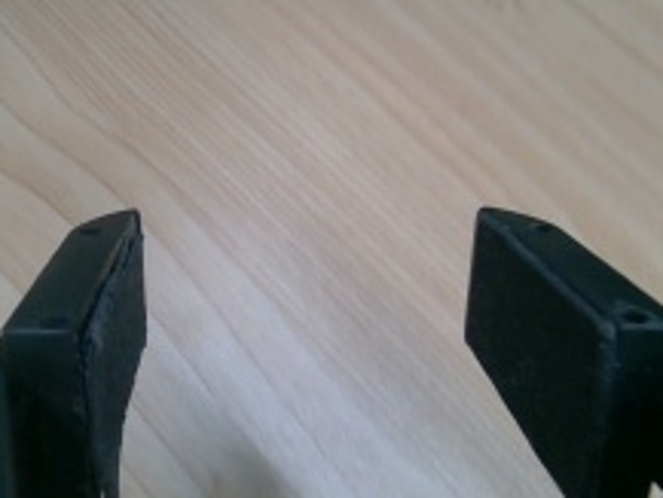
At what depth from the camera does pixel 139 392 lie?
0.452 ft

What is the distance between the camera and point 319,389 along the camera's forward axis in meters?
0.153

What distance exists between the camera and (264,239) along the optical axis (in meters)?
0.166

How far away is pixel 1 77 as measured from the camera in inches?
6.30

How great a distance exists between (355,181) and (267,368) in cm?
6.1

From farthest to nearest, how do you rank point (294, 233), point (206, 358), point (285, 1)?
point (285, 1), point (294, 233), point (206, 358)

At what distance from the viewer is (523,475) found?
6.42 inches

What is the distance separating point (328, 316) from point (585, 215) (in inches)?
3.77

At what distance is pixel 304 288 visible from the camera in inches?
6.46

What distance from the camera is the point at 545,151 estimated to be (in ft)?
0.724

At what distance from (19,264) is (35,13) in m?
0.078

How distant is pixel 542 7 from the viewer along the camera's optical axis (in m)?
0.263

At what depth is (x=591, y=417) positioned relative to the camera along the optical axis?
0.249 ft

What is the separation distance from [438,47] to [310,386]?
5.20 inches

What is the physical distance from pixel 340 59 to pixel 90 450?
164 millimetres

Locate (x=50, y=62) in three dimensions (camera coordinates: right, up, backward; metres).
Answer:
(-0.075, 0.050, -0.168)

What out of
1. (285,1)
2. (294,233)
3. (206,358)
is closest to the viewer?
(206,358)

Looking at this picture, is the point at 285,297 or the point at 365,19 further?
the point at 365,19

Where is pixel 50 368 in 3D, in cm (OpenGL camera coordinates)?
(-2.9, -1.2, -6.6)

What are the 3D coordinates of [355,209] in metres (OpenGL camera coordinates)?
(0.006, 0.011, -0.181)

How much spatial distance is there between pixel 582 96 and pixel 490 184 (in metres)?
0.065

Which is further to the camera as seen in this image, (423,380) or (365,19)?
(365,19)

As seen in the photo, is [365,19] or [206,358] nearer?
[206,358]
